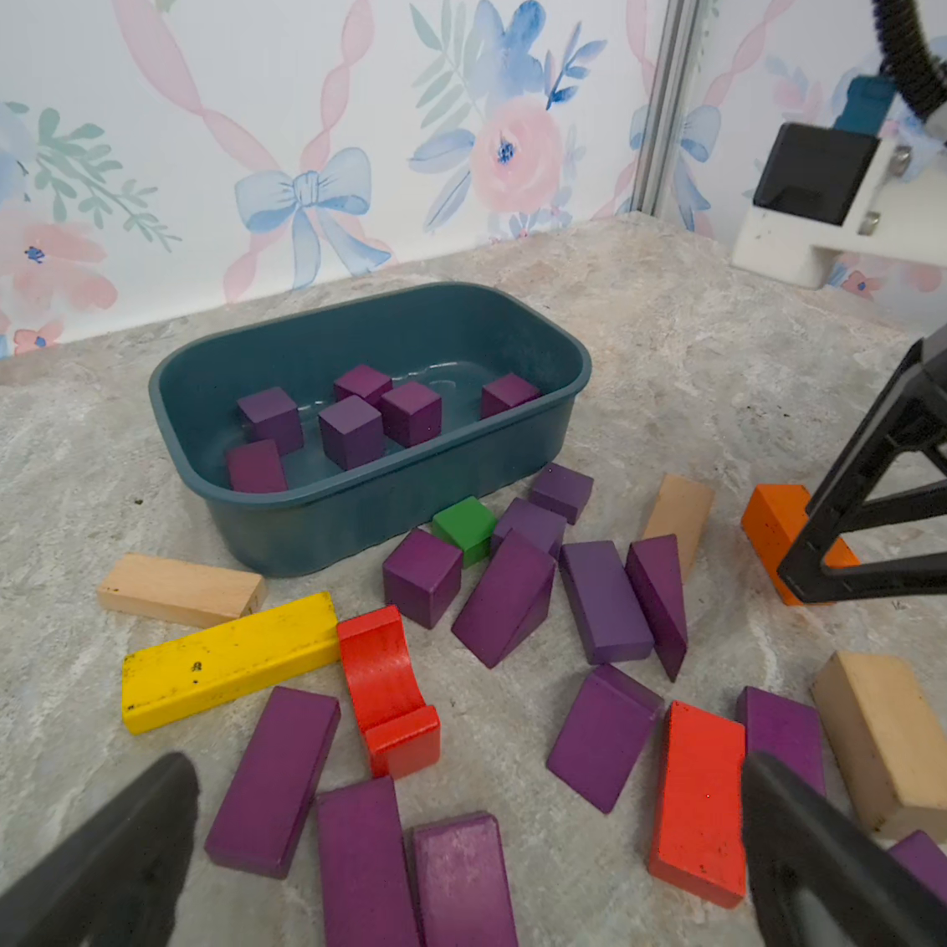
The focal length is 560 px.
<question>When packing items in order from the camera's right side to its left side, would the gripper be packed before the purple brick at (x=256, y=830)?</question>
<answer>yes</answer>
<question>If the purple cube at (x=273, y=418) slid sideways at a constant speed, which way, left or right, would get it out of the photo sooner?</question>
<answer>left</answer>
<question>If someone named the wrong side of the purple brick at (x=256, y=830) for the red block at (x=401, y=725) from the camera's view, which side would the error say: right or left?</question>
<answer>left</answer>
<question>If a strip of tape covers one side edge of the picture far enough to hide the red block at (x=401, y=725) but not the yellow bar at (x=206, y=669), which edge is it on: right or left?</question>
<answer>right</answer>
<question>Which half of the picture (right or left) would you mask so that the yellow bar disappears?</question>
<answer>left</answer>
